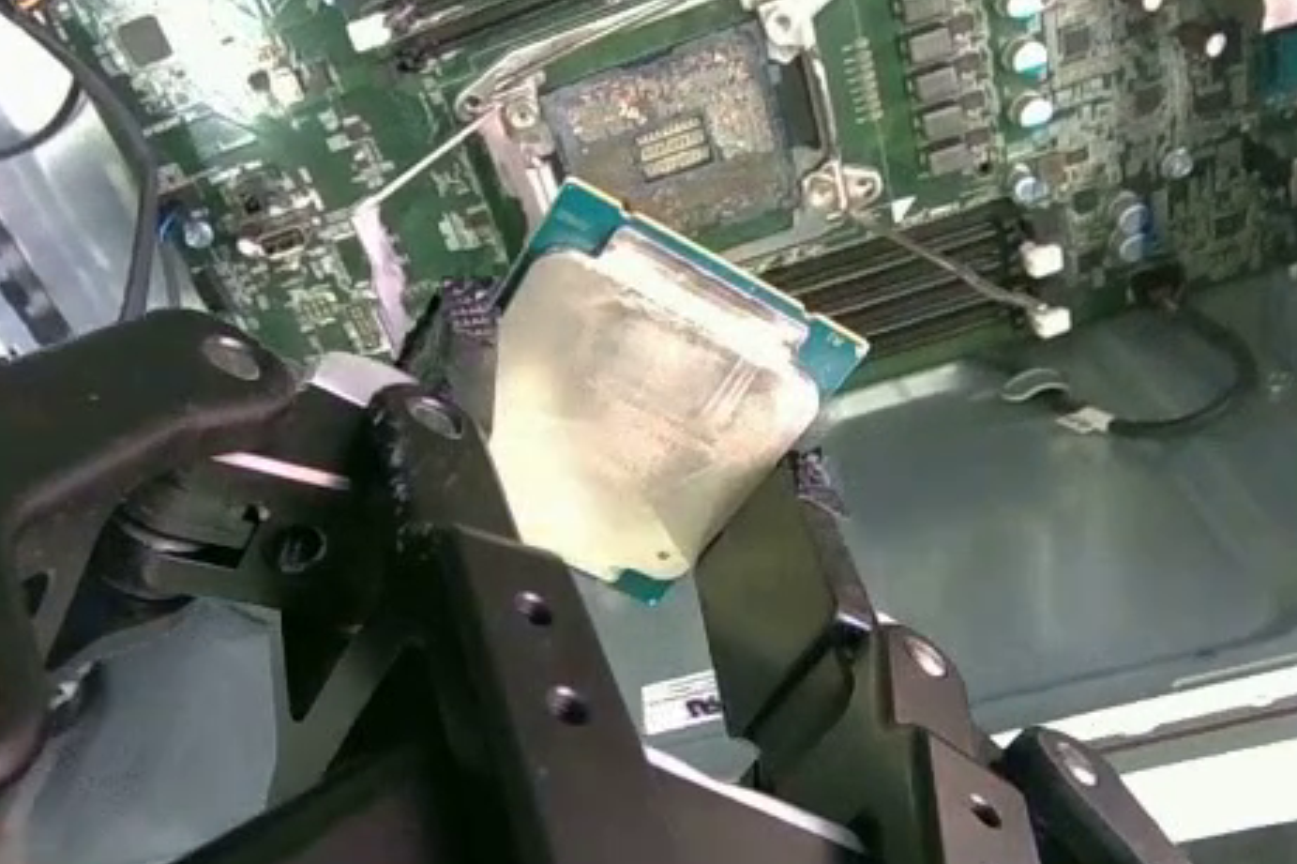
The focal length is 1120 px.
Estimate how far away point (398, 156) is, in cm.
30.5
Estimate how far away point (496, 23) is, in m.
0.282
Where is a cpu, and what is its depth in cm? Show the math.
Position in the image: (642, 389)
Opposite edges: (502, 284), (752, 486)
Apparent size = sqrt((752 - 502)^2 + (486 - 284)^2) = 321 px
Real size ≈ 4.4 cm
Distance from the camera = focal length * real size / apparent size = 1120 * 4.4 / 321 = 15.4 cm
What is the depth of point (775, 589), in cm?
13.9
